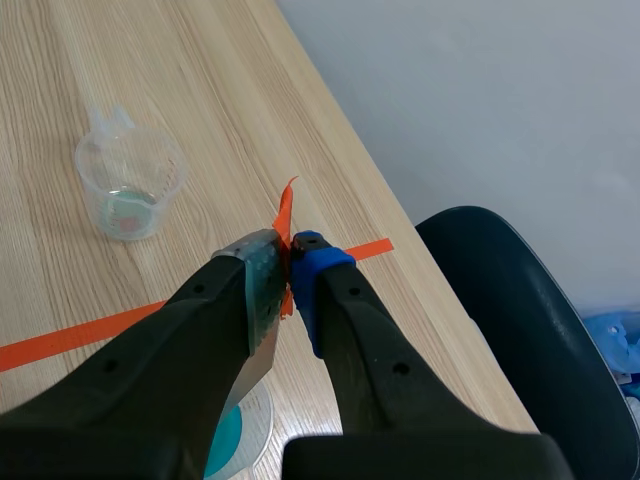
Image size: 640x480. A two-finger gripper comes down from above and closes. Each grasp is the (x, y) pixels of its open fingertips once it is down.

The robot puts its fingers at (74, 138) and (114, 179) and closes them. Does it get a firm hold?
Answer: Yes

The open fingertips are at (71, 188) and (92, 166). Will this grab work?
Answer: No

